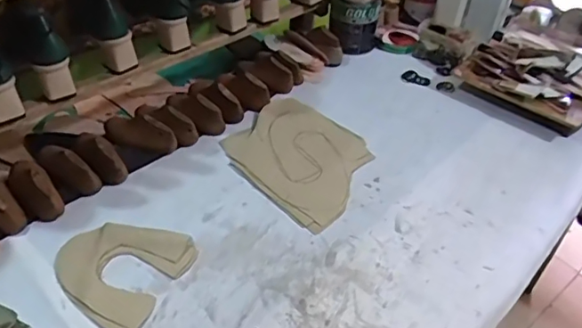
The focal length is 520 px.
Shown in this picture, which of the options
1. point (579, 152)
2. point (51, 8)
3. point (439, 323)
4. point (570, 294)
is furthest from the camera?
point (570, 294)

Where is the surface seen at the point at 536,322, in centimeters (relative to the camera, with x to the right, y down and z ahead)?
(73.9, 47.6, 155.6)

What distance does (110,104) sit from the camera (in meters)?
1.205

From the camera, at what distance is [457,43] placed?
118.6 centimetres

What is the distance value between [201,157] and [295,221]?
0.212 meters

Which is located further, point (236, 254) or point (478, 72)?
point (478, 72)

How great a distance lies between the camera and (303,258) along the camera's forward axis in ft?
2.461

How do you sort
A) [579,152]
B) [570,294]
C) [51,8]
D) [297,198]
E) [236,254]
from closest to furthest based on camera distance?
[236,254], [297,198], [579,152], [51,8], [570,294]

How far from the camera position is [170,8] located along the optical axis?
92.9cm

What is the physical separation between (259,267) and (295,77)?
1.500ft

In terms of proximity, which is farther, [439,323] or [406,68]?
[406,68]

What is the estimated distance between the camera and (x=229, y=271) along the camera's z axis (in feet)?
2.391

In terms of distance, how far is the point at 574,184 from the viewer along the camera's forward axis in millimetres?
906

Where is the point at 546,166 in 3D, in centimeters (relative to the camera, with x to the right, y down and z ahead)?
(46.0, 0.4, 92.6)

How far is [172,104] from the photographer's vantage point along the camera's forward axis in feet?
3.062

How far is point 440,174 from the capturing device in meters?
0.884

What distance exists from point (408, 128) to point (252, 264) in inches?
16.56

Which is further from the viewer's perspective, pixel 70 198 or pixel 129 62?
pixel 129 62

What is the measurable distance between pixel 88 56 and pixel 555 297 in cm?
150.7

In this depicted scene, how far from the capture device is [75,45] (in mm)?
1183

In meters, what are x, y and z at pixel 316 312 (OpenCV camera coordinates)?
(0.033, 0.194, 0.683)

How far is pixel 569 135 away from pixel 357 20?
48.3 centimetres

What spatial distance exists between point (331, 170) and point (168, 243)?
0.293 metres
